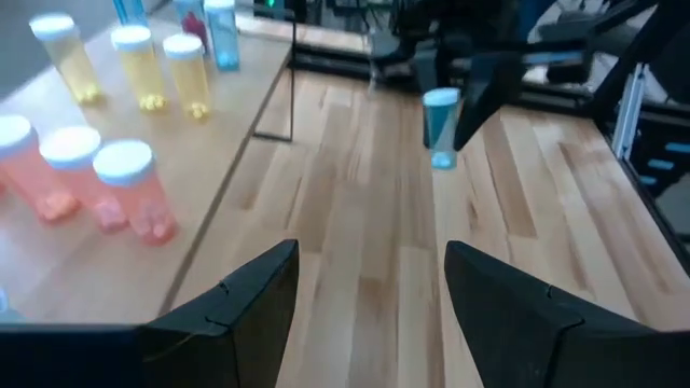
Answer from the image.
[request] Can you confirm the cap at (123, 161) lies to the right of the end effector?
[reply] Nope
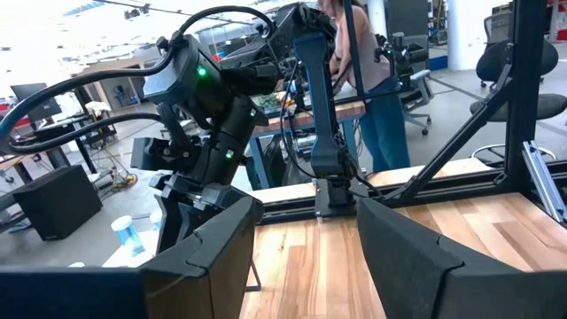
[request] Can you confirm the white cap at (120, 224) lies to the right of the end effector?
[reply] Nope
